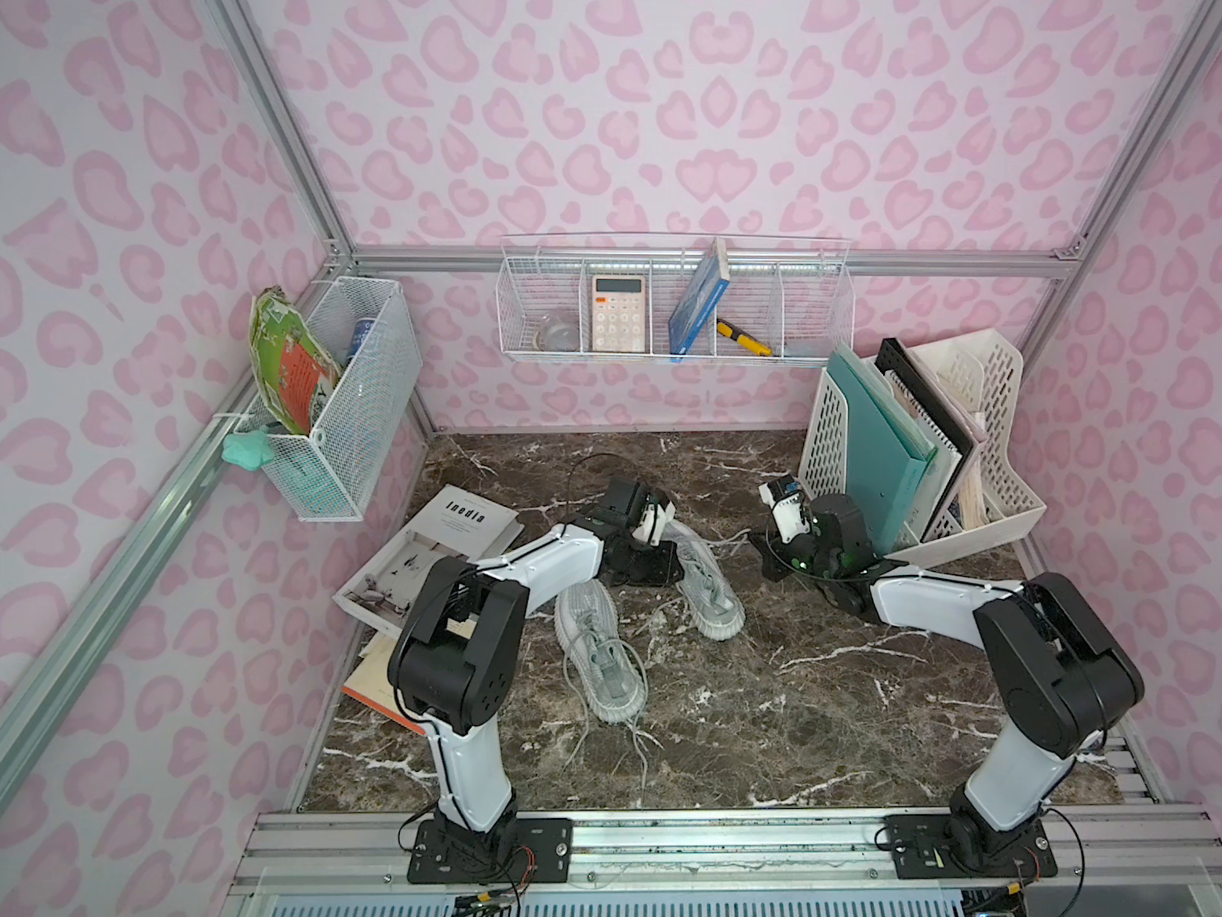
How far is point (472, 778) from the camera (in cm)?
58.0
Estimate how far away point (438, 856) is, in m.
0.742
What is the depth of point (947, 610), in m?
0.587
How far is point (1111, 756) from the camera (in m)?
0.833
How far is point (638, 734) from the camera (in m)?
0.845
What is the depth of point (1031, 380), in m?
1.140
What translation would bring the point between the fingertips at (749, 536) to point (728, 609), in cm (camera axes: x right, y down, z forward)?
-3.7, 11.2, -3.1
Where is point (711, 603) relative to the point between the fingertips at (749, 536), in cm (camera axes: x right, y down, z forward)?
-6.4, 10.0, -3.8
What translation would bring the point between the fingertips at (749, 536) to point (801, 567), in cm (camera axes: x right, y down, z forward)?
5.9, 3.3, -11.6
